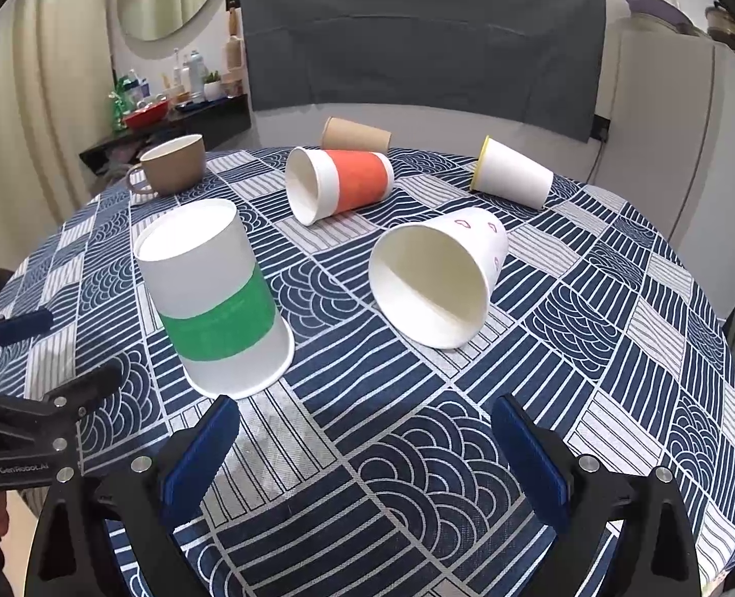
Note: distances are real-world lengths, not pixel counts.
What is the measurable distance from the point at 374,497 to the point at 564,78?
3.710ft

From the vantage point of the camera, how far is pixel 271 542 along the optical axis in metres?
0.105

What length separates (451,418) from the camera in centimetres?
15.4

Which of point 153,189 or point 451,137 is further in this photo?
point 451,137

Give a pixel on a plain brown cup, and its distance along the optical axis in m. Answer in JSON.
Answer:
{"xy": [357, 133], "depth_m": 0.376}

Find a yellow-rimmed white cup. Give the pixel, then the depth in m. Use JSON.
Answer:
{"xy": [513, 176], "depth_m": 0.312}

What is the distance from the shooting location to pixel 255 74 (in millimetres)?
838

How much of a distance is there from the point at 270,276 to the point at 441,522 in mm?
205

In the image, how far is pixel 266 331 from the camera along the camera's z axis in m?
0.155

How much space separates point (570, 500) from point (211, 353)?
154mm

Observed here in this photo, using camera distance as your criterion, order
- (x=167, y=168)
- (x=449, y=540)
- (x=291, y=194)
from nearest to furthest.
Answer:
(x=449, y=540) < (x=291, y=194) < (x=167, y=168)

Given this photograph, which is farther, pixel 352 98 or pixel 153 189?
pixel 352 98

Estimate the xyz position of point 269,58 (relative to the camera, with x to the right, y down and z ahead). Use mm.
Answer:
(-321, -813, 793)

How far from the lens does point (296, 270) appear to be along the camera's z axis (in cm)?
24.3

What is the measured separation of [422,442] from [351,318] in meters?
0.094

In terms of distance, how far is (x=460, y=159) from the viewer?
1.475 feet

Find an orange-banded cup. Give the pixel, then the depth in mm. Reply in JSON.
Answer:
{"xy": [341, 182], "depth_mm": 261}

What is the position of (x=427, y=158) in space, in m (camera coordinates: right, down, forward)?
(0.094, -0.216, 0.447)

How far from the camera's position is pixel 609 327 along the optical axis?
20.0 cm

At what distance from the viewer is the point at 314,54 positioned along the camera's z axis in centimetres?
77.3
